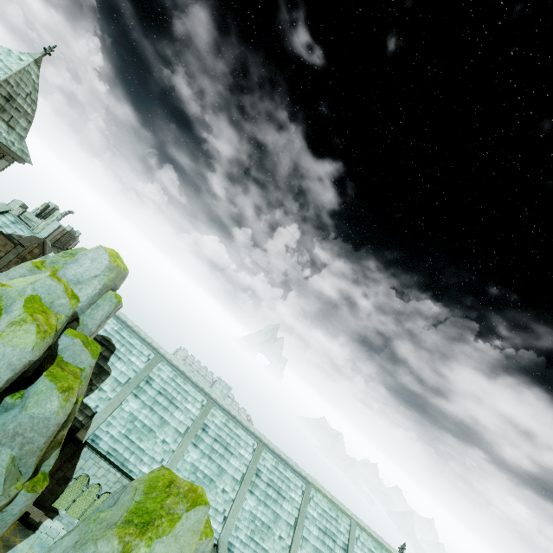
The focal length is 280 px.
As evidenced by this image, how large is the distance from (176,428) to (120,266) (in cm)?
1390

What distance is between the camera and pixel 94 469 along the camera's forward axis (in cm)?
1797

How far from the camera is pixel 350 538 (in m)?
24.8

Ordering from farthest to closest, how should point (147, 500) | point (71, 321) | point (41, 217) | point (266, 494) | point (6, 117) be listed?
point (41, 217) → point (266, 494) → point (6, 117) → point (71, 321) → point (147, 500)

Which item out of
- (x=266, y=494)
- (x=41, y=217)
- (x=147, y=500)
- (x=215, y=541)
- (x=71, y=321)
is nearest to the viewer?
(x=147, y=500)

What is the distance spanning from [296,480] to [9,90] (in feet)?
115

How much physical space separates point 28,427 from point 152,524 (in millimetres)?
5757

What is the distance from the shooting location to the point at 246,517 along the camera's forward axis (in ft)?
69.0

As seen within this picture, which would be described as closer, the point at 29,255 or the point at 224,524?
the point at 224,524

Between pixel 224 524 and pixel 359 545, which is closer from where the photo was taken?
pixel 224 524

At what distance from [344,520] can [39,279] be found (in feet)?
102

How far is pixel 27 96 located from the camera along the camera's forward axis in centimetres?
1731

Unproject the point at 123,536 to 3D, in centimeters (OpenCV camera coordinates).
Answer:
(-520, 882, 936)

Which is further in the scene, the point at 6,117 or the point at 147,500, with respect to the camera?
the point at 6,117

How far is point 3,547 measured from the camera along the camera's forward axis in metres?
13.4

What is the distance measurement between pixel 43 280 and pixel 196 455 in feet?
56.3

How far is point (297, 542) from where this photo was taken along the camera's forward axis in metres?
22.0

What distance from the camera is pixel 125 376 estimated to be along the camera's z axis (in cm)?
2136

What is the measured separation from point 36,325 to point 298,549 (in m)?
25.1

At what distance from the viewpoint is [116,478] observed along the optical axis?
1821 cm

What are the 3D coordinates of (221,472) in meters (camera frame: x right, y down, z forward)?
(-4.38, 15.42, 21.69)

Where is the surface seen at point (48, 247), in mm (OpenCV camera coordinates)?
(-22501, -2887, 27336)

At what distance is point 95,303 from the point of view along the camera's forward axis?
14404mm
